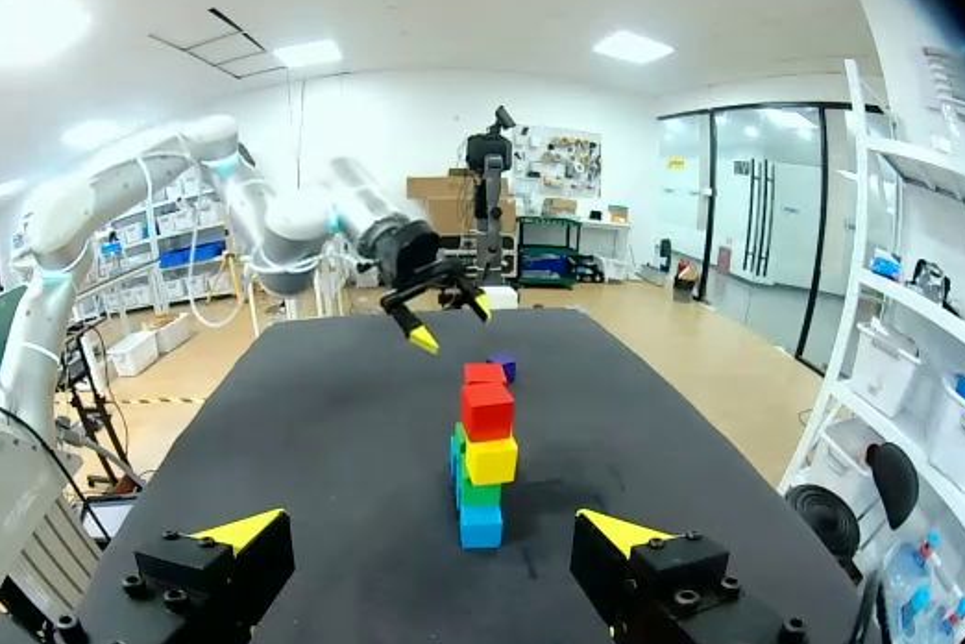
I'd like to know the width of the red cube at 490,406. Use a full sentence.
Measured across, the red cube at 490,406 comes to 3.4 centimeters.
